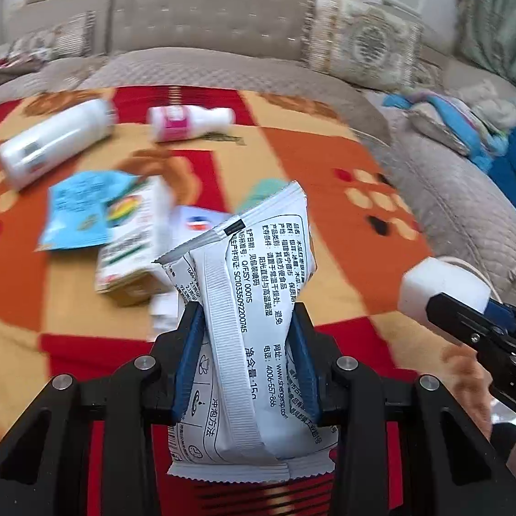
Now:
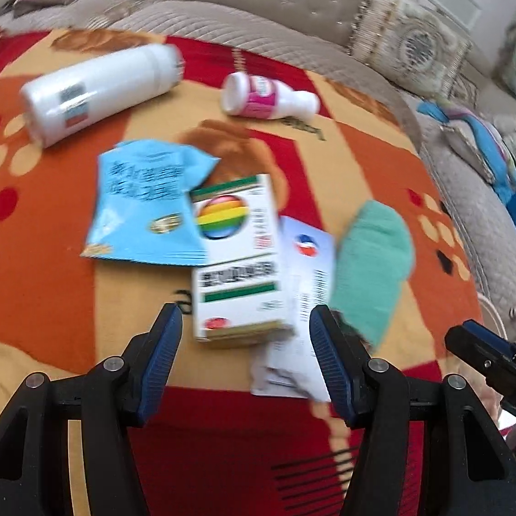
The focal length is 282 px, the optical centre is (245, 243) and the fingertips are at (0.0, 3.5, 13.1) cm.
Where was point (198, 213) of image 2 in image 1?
[112, 213]
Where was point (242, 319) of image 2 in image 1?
[125, 272]
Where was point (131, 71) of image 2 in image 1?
[73, 125]
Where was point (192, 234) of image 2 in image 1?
[102, 225]
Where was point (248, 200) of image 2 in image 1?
[142, 195]
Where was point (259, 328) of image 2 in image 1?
[134, 275]
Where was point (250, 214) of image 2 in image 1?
[141, 204]
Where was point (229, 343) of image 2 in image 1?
[128, 295]
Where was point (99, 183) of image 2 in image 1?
[50, 205]
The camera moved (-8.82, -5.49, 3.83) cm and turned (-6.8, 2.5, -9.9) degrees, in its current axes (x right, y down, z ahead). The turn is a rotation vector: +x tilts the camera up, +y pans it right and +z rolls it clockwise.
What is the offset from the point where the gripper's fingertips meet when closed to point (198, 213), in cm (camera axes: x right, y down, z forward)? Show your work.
Match in image 1: (112, 213)
Lens distortion: too large to triangulate
Depth ~ 17.9 cm
Right of the camera = (x - centre x) * depth / focal length = (198 - 245) * 17.9 / 282 = -3.0 cm
Down from the camera = (y - centre y) * depth / focal length = (213 - 243) * 17.9 / 282 = -1.9 cm
Offset = (right, down, depth) - fingertips = (-3.0, -1.9, 17.9) - (0.0, 3.5, 13.1) = (-3.0, -5.4, 4.8) cm
Would closing now pinch that exact spot? no
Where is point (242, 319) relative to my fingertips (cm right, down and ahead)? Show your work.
Match in image 1: (125, 272)
Lens distortion: too large to triangulate
Depth ~ 13.8 cm
Right of the camera = (x - centre x) * depth / focal length = (242 - 245) * 13.8 / 282 = -0.1 cm
Down from the camera = (y - centre y) * depth / focal length = (319 - 243) * 13.8 / 282 = 3.7 cm
Offset = (right, down, depth) - fingertips = (-0.1, 3.7, 13.8) - (0.0, 3.5, 13.1) = (-0.1, 0.2, 0.7) cm
Would closing now pinch that exact spot? maybe
